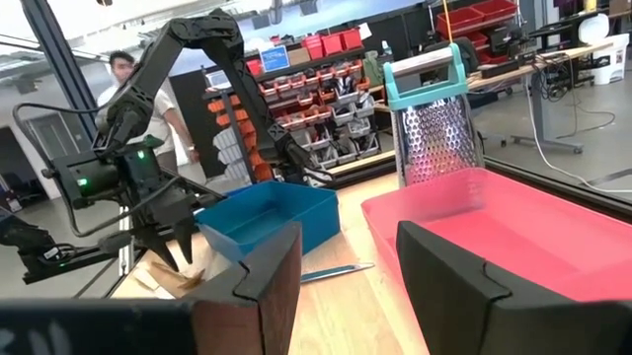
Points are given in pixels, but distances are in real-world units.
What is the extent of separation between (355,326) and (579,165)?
8.238 ft

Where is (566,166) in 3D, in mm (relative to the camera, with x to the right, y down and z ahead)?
(1719, -77, 2163)

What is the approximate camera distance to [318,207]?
495 mm

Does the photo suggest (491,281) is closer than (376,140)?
Yes

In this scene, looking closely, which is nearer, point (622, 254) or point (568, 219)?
point (622, 254)

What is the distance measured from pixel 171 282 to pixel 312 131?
1759 millimetres

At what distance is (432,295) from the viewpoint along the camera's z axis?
7.9 cm

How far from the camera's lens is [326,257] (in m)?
0.476

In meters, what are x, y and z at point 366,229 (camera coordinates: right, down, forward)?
(0.082, 0.086, 0.524)

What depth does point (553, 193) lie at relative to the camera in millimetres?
448

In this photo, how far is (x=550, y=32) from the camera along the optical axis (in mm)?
3260

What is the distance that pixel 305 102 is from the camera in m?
2.130

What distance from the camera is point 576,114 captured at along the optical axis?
3065 millimetres

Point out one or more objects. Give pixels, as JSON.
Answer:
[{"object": "person", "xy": [123, 69]}]

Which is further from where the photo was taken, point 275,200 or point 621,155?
point 621,155

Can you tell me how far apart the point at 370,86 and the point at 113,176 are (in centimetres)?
218.3

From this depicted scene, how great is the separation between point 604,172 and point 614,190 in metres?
0.279

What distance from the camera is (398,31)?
12.492 ft
